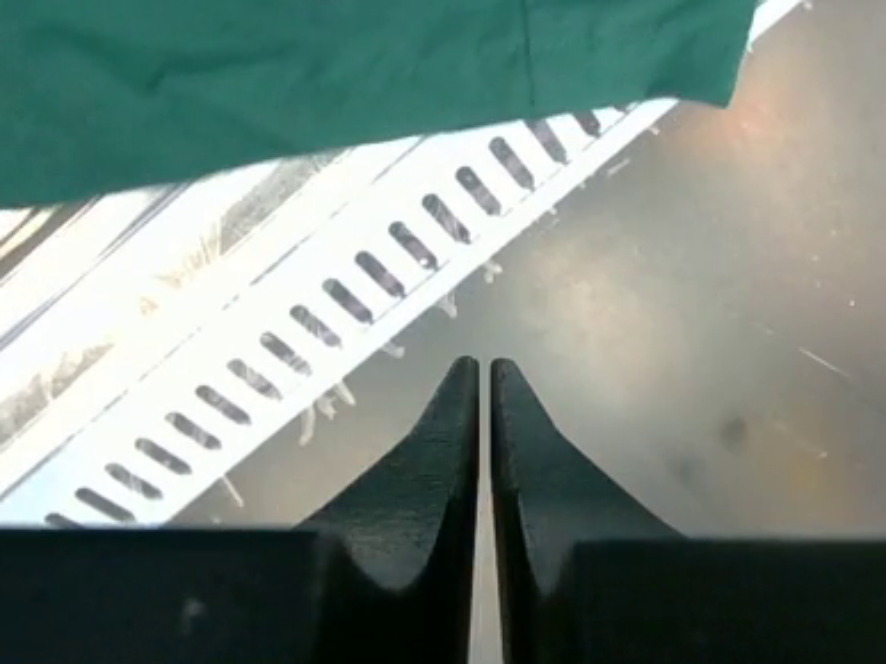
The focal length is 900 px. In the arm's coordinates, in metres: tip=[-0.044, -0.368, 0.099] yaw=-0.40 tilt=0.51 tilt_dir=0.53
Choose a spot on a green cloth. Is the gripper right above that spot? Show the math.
Green cloth: pixel (33, 1)
Spot straight below the gripper: (369, 197)
Offset right in the image ≈ -0.066 m
Offset up in the image ≈ 0.051 m
Image right, in the arm's axes = (cos(yaw), sin(yaw)) = (cos(-0.40), sin(-0.40)) = (0.921, -0.389)
Image up, in the arm's axes = (-sin(yaw), cos(yaw)) = (0.389, 0.921)
Move = offset right × image right + offset up × image up = -0.066 × (0.921, -0.389) + 0.051 × (0.389, 0.921) = (-0.041, 0.073) m
Goal = tip + move = (-0.044, -0.368) + (-0.041, 0.073) = (-0.085, -0.295) m
Distance to move = √((-0.041)² + 0.073²) = 0.084 m
Lined up (within 0.02 m)? 0.084 ≥ 0.02, so no
